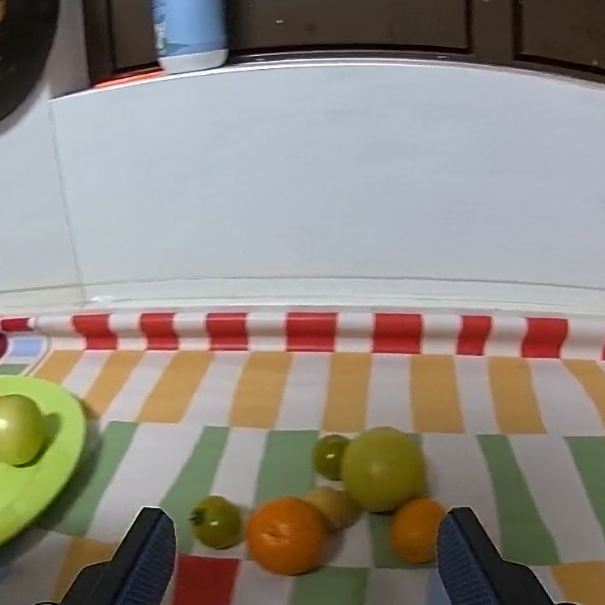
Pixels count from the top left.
Operator: Horizontal position check: is the large yellow-green fruit at x=382, y=472 right or left of the large orange at x=287, y=531 in the image? Return JSON.
Robot: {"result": "right"}
Operator: Looking at the gripper camera image, is the large yellow-green fruit at x=382, y=472 narrower than 0.1 m? Return JSON.
Robot: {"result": true}
Operator: Is the large orange at x=287, y=531 narrow enough to fit between gripper fingers that open to 0.1 m? Return JSON.
Robot: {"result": true}
